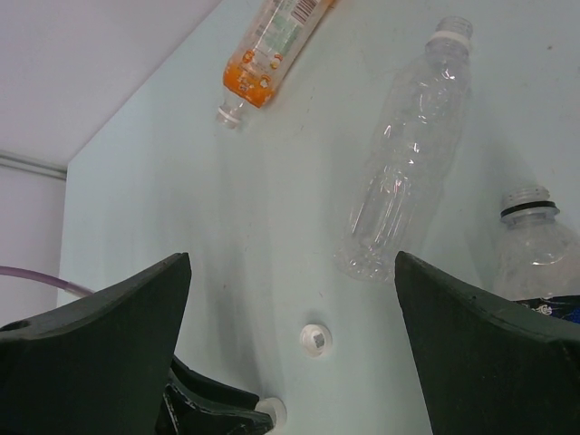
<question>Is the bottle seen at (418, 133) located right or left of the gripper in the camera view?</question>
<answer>right</answer>
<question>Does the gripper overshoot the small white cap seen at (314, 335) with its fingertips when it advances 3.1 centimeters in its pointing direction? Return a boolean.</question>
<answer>false</answer>
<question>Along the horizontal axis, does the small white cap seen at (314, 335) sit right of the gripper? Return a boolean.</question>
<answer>true</answer>
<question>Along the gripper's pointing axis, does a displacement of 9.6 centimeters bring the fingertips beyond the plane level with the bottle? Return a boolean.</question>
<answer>false</answer>
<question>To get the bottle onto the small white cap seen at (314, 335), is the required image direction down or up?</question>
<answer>down</answer>
